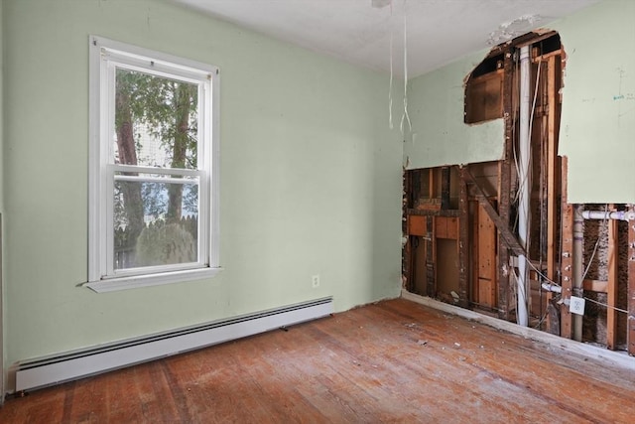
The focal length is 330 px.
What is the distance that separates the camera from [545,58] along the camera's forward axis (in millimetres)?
2797

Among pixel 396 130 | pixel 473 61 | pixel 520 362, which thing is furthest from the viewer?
pixel 396 130

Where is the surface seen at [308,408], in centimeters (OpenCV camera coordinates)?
(-5, 111, 186)

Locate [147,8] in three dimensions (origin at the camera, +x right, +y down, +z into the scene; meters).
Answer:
(-1.21, -1.44, 2.34)

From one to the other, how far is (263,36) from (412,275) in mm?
3016

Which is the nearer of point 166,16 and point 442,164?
point 166,16

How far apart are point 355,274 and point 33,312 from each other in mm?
2665

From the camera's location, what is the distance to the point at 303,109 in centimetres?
313

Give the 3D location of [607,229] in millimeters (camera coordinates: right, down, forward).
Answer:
(2174, 134, 2477)

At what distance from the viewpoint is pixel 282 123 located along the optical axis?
300 cm

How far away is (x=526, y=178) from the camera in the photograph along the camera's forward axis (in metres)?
2.93

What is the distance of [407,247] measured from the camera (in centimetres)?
396

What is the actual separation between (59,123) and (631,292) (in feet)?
13.2

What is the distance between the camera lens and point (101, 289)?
2.21 metres

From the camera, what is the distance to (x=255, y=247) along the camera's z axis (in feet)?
9.49

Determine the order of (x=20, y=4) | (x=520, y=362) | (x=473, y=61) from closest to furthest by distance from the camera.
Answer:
(x=20, y=4)
(x=520, y=362)
(x=473, y=61)

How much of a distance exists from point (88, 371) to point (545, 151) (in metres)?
3.84

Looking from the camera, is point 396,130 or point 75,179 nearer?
point 75,179

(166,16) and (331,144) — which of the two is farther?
(331,144)

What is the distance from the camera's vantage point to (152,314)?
2.40 metres

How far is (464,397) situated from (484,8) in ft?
8.90

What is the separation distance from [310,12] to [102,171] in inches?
74.8

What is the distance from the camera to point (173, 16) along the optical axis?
244 centimetres
